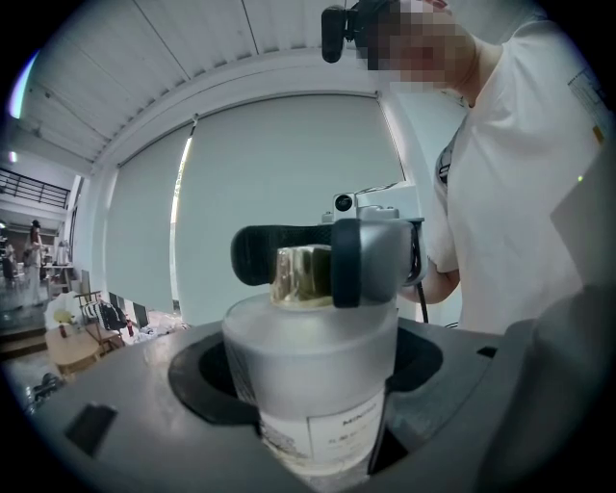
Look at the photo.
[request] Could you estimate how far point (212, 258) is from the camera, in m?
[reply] around 0.898 m
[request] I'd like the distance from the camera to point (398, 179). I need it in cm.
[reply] around 88.9 cm
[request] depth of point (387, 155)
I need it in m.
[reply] around 0.911 m
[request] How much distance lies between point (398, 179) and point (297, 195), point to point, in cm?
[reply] around 72.9 cm
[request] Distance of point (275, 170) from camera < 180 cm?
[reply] yep
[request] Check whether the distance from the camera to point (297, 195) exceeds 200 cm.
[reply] nope
